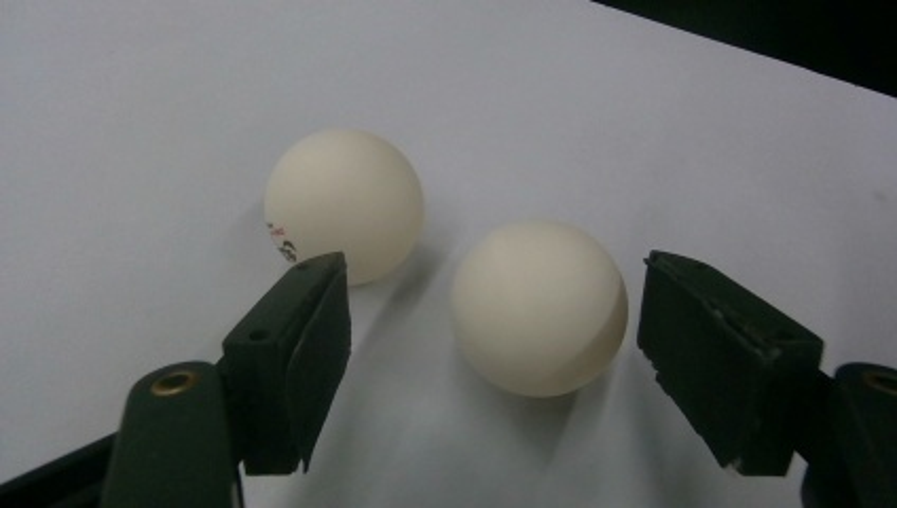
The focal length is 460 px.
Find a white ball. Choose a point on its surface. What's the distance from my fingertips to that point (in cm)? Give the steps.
Where the fingertips would meet: pixel (487, 284), depth: about 11.4 cm
White ball: pixel (540, 305), depth: about 9.0 cm
Ahead = object depth - fingertip depth = 9.0 - 11.4 = -2.4 cm
Right of the fingertips: about 0.8 cm
Down from the fingertips: about 0.3 cm
Total distance = sqrt(ahead^2 + right^2 + down^2) = sqrt((-2.4)^2 + 0.8^2 + 0.3^2) = 2.5 cm
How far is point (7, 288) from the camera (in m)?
0.119
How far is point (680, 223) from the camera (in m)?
0.156
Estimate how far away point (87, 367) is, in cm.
10.9
